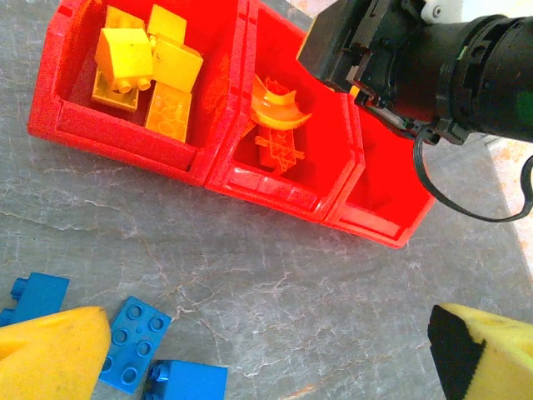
Lining up the fingers on the blue brick at pixel (172, 379) means moving them 2.2 in left and 4.2 in down.
The end effector points straight at the blue lego at pixel (139, 327) after shifting 3.1 in left and 3.5 in down.
From the lens, the blue brick at pixel (172, 379) is about 7.6 in away.
The approach-axis offset between the TCP and the blue lego at pixel (139, 327) is 3.1 in.
